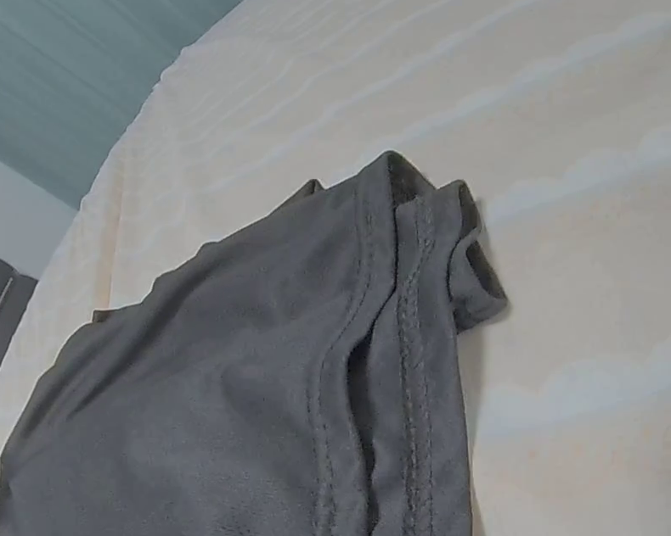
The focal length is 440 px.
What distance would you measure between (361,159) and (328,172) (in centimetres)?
2.3

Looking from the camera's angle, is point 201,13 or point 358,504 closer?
point 358,504

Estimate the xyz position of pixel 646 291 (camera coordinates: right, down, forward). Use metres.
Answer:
(0.084, 0.003, 0.106)

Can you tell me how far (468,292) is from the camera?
12.4 cm

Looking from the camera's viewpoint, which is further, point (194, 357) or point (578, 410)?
point (194, 357)

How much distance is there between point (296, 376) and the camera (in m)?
0.136

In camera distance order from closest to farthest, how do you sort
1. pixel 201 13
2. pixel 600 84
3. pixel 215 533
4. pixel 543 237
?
pixel 215 533 → pixel 543 237 → pixel 600 84 → pixel 201 13

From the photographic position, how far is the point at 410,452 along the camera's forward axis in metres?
0.106

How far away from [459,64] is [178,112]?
54.2 centimetres

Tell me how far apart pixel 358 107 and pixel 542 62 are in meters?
0.115

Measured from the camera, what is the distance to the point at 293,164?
11.22 inches

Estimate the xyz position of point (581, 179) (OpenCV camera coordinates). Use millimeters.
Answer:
(83, -33, 142)

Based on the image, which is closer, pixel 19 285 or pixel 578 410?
pixel 578 410

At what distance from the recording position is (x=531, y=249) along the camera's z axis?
137 millimetres

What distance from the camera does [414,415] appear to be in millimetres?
112

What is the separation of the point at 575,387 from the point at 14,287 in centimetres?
230.9

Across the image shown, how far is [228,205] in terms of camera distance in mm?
309

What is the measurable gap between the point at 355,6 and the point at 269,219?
0.332m

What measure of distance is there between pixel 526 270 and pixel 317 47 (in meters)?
0.349

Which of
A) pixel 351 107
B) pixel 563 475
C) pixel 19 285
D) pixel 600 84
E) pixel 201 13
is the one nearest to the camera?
pixel 563 475

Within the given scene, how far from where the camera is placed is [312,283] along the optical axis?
165mm

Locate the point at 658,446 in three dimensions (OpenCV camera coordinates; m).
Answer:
(0.074, 0.037, 0.081)

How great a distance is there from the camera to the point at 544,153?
15.9 centimetres
